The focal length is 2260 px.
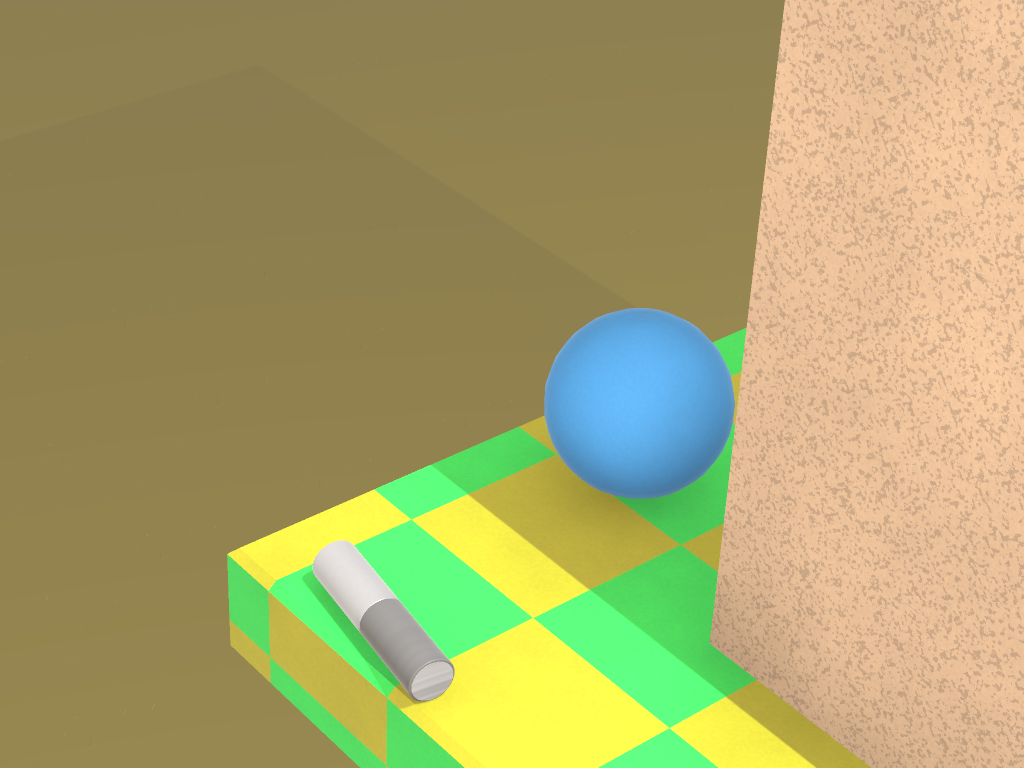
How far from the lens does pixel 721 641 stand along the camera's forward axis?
18.46 inches

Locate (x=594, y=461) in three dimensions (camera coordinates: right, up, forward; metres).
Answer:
(0.018, -0.017, 0.494)

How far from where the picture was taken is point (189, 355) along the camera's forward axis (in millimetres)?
2223

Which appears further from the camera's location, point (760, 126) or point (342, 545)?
point (760, 126)

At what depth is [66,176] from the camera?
251.4 cm

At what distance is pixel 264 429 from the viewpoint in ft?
6.97

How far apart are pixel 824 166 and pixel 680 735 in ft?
0.40

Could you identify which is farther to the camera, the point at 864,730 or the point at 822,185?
the point at 864,730

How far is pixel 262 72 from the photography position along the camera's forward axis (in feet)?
9.03

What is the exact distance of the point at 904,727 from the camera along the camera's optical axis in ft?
1.41

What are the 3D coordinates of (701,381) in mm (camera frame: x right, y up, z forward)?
(41, 1, 491)

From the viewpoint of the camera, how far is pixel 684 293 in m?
2.36

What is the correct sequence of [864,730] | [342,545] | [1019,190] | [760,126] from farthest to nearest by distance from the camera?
1. [760,126]
2. [342,545]
3. [864,730]
4. [1019,190]

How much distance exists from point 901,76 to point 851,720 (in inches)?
5.32

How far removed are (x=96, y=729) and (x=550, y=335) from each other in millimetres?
703

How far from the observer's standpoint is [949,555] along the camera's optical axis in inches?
15.95

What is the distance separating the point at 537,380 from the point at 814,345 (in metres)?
1.80
